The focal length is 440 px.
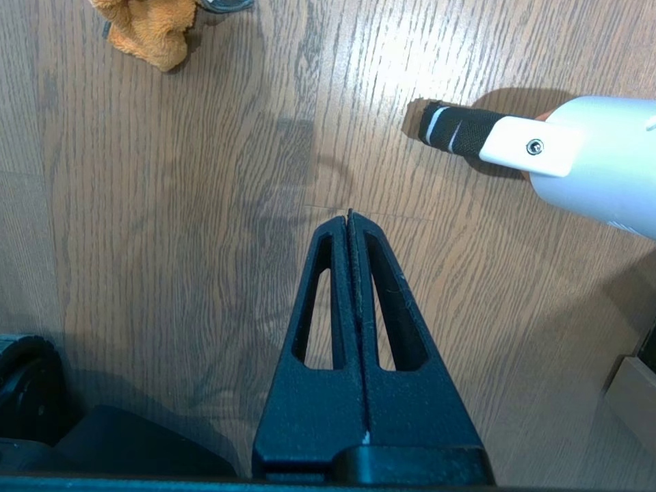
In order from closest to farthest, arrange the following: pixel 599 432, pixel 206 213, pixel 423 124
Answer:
pixel 423 124 → pixel 206 213 → pixel 599 432

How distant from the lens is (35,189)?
1.345 ft

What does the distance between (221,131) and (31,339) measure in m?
0.288

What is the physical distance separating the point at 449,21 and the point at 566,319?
0.990 ft

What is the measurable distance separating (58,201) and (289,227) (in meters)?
0.224

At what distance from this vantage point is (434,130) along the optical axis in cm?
32.3

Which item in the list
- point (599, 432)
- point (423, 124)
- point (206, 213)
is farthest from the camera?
point (599, 432)

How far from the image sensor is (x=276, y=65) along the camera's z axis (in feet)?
1.204

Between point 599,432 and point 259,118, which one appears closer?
point 259,118

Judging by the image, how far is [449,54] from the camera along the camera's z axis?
1.187ft

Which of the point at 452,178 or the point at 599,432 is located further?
the point at 599,432

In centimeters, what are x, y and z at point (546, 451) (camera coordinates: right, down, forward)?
(25.0, 23.5, 51.3)

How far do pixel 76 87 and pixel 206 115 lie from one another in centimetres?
11.5

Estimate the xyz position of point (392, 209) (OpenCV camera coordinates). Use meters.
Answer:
(0.058, -0.033, 0.409)

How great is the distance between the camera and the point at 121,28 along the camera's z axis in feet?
1.073

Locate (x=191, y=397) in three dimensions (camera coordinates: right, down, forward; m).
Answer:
(-0.154, 0.170, 0.492)

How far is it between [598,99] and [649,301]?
0.870ft

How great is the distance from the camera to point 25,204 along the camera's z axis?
1.364 feet

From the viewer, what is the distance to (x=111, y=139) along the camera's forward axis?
39.1cm

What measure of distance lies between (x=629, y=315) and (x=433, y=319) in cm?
19.2

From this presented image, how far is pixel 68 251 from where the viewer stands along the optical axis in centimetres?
43.2

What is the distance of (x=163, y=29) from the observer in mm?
303
